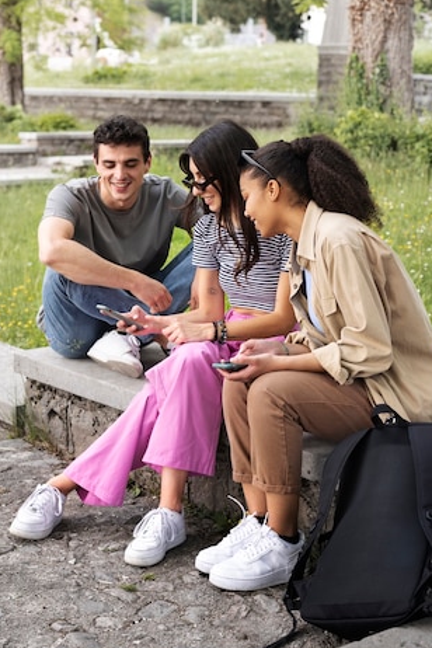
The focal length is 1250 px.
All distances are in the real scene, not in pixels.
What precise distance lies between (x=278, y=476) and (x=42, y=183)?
10842 mm

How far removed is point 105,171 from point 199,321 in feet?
2.51

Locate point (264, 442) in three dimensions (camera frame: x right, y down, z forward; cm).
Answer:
(14, 33, 352)

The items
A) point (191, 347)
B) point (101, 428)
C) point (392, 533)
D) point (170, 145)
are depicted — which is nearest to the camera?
point (392, 533)

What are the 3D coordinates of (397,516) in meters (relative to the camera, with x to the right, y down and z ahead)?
(0.46, 0.49, 3.19)

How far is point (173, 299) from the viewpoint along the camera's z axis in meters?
4.90

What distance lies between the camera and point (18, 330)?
22.4ft

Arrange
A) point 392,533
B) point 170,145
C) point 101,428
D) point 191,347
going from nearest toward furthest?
1. point 392,533
2. point 191,347
3. point 101,428
4. point 170,145

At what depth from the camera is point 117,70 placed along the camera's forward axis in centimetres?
2448

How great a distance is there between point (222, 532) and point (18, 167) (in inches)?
494

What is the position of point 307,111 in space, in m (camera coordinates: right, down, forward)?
(1.07, -2.48, 14.55)

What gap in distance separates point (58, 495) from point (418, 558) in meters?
1.44

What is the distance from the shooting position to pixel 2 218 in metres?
11.3

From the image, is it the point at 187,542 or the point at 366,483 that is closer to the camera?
the point at 366,483

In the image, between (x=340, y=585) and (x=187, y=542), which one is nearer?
(x=340, y=585)

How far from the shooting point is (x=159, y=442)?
3885 millimetres

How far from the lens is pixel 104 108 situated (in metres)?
21.8

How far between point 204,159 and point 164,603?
1.43 m

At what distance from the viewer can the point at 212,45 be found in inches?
1521

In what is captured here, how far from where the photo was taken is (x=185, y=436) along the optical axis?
3.87 metres

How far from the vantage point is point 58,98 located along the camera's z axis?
72.4 feet

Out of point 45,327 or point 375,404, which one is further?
point 45,327

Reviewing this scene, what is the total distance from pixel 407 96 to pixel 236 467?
425 inches
